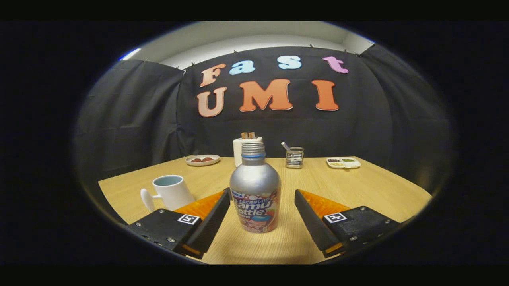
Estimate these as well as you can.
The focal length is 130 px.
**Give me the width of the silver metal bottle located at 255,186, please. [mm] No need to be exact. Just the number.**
70

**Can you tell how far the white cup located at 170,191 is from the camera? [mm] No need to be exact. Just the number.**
223

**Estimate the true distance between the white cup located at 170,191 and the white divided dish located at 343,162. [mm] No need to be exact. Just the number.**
740

